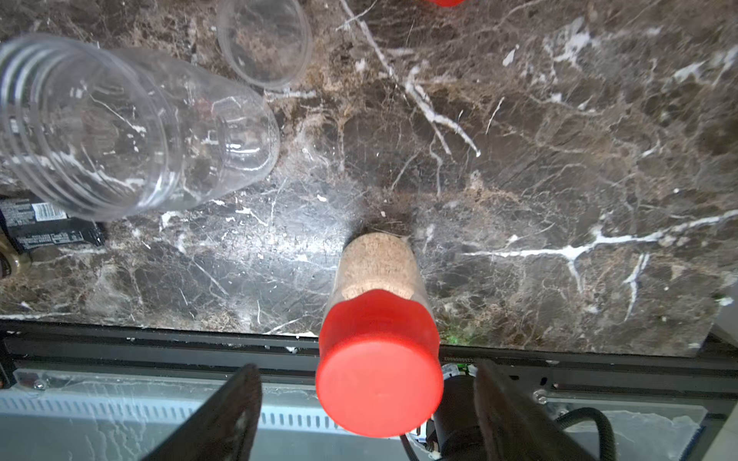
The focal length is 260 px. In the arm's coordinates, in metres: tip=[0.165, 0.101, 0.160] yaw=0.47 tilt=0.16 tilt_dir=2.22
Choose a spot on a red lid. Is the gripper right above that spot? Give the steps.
Red lid: at (380, 378)
Going straight down, the gripper lands at: (371, 314)
Gap right in the image ~ 0.005 m
Gap up in the image ~ -0.025 m
Image right, in the arm's axes = (cos(yaw), sin(yaw)) = (cos(0.47), sin(0.47)) = (0.892, 0.453)
Image up, in the arm's axes = (-sin(yaw), cos(yaw)) = (-0.453, 0.892)
Move = gap right * image right + gap up * image up = 0.005 * (0.892, 0.453) + (-0.025) * (-0.453, 0.892) = (0.016, -0.020) m
New position = tip + move = (0.165, 0.101) + (0.016, -0.020) = (0.181, 0.081) m
Distance to move = sqrt(0.016**2 + (-0.020)**2) = 0.026 m
Lined up (within 0.02 m)? 0.026 >= 0.02, so no
